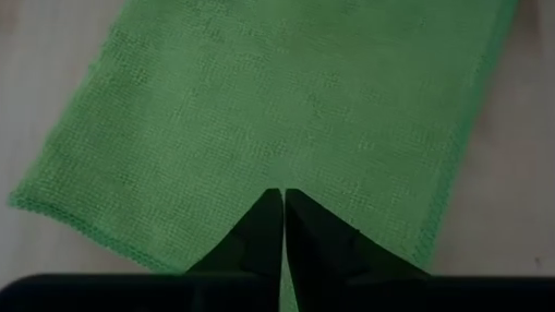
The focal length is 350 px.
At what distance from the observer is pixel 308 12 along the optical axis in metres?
0.152

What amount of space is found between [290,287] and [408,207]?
5.4 cm

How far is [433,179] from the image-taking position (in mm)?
139

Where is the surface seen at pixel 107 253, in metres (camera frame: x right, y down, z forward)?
(-0.071, 0.041, 0.142)

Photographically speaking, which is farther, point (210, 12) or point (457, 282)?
point (210, 12)

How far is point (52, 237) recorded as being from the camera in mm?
145

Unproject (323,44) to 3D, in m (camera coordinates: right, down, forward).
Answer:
(0.019, -0.048, 0.150)

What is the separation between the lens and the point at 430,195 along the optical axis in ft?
0.454

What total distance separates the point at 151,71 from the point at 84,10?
5.3 cm

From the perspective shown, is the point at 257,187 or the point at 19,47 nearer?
the point at 257,187

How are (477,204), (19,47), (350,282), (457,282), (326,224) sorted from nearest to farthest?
(457,282)
(350,282)
(326,224)
(477,204)
(19,47)

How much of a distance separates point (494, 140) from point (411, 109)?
1.33 inches

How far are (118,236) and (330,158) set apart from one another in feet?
0.297

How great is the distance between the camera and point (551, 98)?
0.145 metres

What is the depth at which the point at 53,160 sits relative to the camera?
14.0 centimetres

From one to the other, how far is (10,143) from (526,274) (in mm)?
220

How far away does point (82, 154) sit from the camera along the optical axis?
143mm

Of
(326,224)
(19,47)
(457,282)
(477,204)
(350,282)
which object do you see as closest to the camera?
(457,282)

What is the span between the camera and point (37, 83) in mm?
158

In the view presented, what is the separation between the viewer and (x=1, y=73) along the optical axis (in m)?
0.160

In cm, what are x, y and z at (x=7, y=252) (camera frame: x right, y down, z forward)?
(-11.7, 4.2, 14.5)

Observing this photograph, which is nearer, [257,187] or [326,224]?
[326,224]
